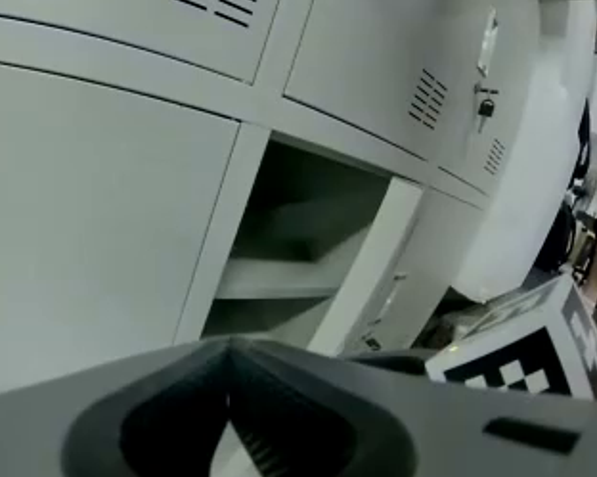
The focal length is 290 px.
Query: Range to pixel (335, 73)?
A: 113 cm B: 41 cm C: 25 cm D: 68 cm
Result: C
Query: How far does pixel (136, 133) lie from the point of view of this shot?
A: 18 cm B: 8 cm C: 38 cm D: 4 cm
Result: A
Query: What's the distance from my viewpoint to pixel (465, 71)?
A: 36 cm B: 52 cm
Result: A
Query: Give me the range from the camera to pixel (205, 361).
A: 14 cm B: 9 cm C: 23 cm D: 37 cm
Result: B
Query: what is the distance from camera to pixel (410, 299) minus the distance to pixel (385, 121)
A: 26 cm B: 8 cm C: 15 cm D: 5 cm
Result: A
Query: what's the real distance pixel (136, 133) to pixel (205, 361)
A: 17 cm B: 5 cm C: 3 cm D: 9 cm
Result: A
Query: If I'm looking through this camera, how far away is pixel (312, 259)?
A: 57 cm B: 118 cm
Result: A
